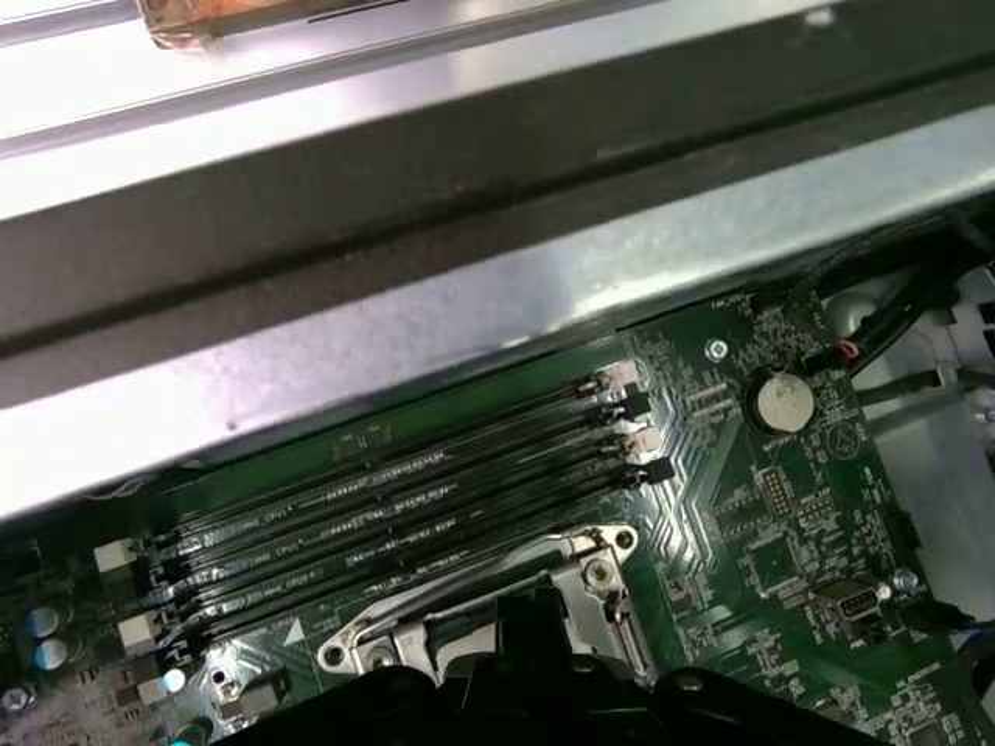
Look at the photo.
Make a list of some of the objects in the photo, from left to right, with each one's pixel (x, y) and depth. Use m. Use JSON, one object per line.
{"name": "black memory slot", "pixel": [272, 518], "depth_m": 0.180}
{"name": "black memory slot", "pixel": [321, 536], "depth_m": 0.181}
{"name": "black memory slot", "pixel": [417, 560], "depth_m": 0.184}
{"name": "black memory slot", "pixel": [563, 470], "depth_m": 0.192}
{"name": "black memory slot", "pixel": [566, 398], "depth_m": 0.194}
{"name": "green circuit board", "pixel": [768, 561], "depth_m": 0.201}
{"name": "black cable", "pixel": [882, 328], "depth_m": 0.224}

